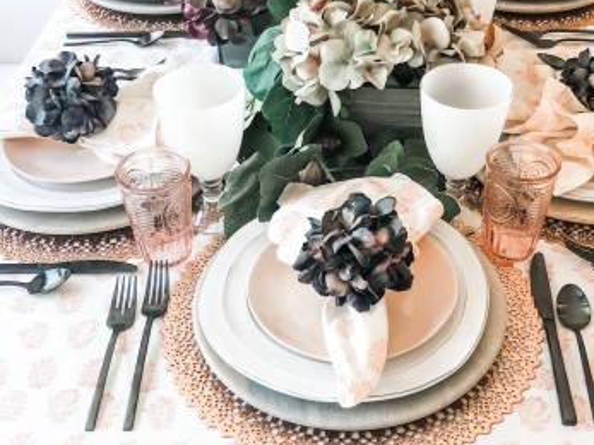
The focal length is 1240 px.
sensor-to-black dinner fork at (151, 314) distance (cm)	118
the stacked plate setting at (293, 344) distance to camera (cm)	111
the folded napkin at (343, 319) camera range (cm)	108
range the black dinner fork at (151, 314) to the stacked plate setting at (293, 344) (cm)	16
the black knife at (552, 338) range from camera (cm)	115
